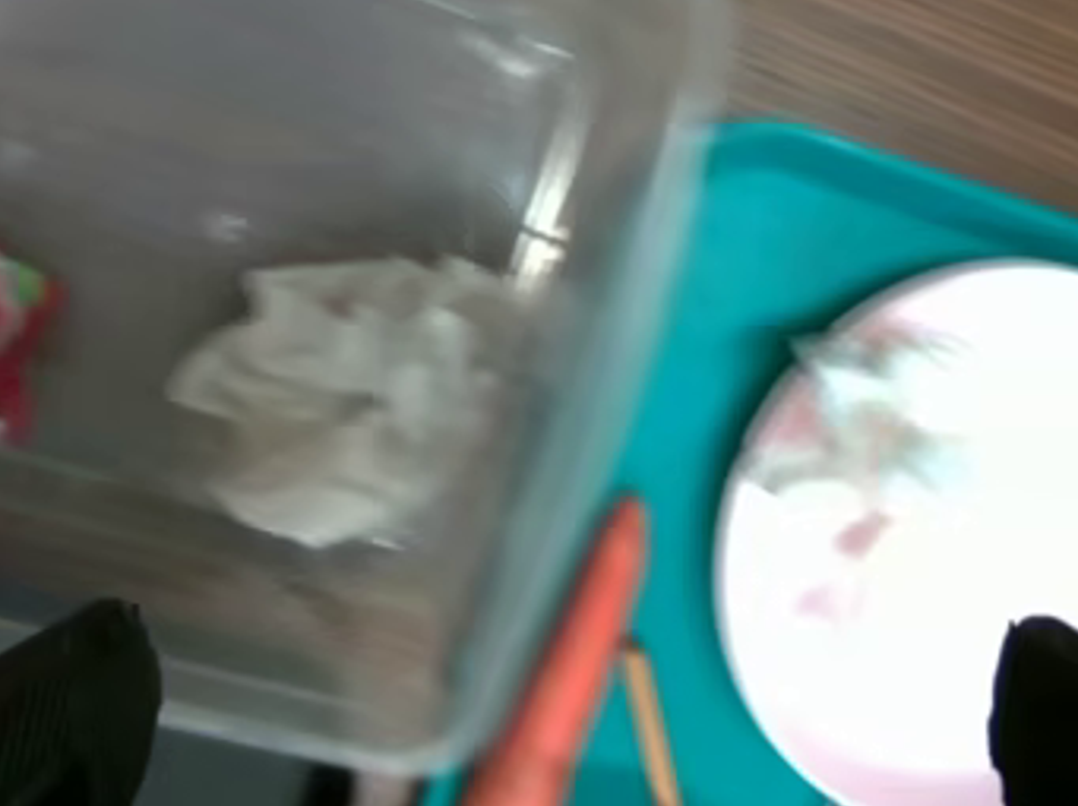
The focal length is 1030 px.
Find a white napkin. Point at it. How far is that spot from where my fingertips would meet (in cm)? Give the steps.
Where the fingertips would meet: pixel (568, 654), depth ≈ 9.5 cm
White napkin: pixel (346, 380), depth ≈ 26.8 cm
Forward = object depth - fingertip depth = 26.8 - 9.5 = 17.3 cm
Right of the fingertips ≈ -6.0 cm
Down from the fingertips ≈ -1.0 cm
Distance = √(forward² + right² + down²) = √(17.3² + (-6.0)² + (-1.0)²) = 18.3 cm
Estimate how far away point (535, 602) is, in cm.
22.1
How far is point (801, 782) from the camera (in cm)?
34.7
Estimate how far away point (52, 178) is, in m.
0.286
